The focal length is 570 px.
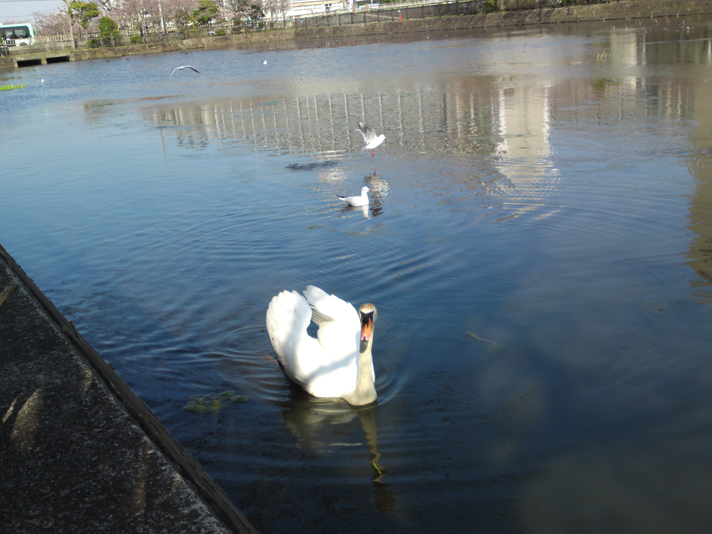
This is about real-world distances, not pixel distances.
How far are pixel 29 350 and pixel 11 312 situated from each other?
2.17 feet

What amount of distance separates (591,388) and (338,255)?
307 cm

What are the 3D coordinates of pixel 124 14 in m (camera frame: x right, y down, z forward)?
(-32.01, -34.94, 79.25)

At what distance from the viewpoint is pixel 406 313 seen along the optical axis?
15.8ft

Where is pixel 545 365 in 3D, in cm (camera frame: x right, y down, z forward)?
(132, 68, 399)

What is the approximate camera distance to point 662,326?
429 centimetres

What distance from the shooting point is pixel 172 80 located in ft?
92.6

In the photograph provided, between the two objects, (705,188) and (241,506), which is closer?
(241,506)

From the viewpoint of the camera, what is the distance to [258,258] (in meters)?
6.19

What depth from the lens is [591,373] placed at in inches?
152

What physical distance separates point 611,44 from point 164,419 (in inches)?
1052

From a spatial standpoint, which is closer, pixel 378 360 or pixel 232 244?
pixel 378 360

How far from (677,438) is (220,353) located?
10.1ft

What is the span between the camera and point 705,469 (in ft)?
9.81

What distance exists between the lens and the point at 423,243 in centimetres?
620

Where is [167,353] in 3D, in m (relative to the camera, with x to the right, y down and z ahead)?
(-1.46, 0.67, 4.43)

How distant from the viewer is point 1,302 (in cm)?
380

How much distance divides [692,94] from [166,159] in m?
11.0

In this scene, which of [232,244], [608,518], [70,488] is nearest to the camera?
[70,488]

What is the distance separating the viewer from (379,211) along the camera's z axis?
739 centimetres

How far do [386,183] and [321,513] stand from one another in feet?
20.4

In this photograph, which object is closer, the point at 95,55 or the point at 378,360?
the point at 378,360

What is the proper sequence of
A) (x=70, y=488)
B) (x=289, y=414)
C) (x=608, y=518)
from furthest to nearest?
(x=289, y=414), (x=608, y=518), (x=70, y=488)
